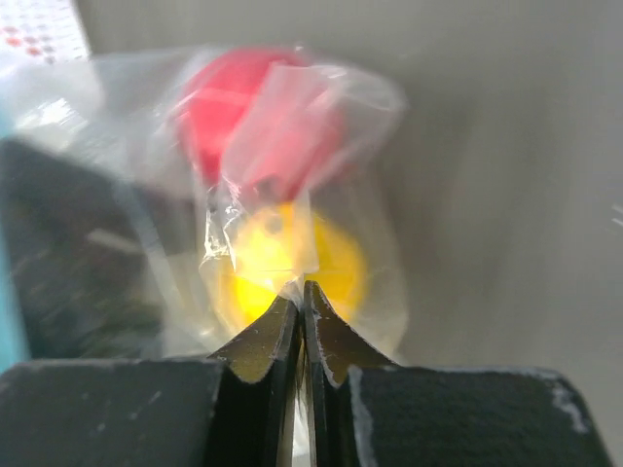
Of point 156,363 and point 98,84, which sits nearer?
point 156,363

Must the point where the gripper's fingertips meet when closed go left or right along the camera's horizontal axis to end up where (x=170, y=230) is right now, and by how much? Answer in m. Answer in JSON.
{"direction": "left", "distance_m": 0.071}

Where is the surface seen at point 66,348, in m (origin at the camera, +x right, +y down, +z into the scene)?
(-0.103, 0.047, 0.158)

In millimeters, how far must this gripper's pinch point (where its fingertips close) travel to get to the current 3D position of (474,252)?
86

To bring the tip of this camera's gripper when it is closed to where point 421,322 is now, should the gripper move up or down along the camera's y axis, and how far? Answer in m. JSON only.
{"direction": "down", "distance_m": 0.024}

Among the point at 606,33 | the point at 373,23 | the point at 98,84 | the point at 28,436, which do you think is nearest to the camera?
the point at 28,436

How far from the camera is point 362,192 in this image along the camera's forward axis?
20.7 cm

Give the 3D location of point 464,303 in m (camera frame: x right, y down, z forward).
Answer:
(0.074, 0.032, 0.182)

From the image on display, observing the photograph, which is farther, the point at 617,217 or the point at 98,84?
the point at 98,84

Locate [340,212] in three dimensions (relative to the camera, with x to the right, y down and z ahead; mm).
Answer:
(16, -13, 208)

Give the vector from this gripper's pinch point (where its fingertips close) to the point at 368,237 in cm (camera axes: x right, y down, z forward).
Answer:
(3.5, -2.0, 5.8)

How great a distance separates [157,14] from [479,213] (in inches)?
11.23

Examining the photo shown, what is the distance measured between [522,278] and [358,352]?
0.12 meters

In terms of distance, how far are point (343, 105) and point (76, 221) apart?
5.66 inches

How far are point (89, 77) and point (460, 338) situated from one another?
0.36 m

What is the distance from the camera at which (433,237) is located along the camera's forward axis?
189mm

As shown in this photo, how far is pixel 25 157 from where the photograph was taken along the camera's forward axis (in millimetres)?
147

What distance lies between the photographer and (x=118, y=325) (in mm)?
180

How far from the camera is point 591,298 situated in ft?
0.51

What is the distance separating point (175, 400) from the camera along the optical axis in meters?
0.03

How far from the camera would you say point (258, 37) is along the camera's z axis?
242 millimetres

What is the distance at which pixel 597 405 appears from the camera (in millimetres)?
155

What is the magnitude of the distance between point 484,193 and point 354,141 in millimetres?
72

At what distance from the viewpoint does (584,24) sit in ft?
0.49

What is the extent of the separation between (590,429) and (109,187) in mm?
190

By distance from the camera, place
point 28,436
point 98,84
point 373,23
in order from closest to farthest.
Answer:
point 28,436, point 373,23, point 98,84

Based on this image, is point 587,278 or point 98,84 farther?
point 98,84
